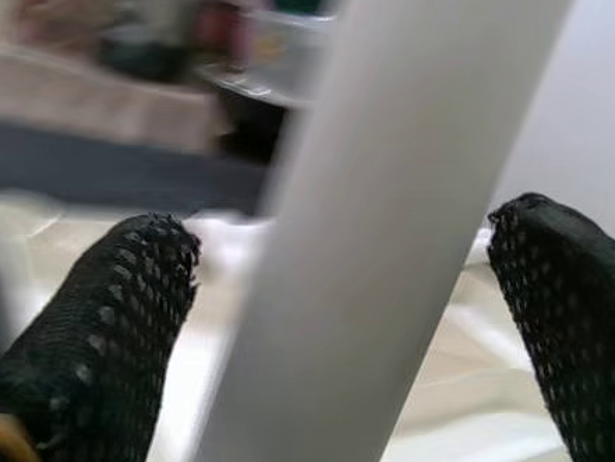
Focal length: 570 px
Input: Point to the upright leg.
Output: 391,184
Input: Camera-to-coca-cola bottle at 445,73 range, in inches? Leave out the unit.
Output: Coca-cola bottle not found
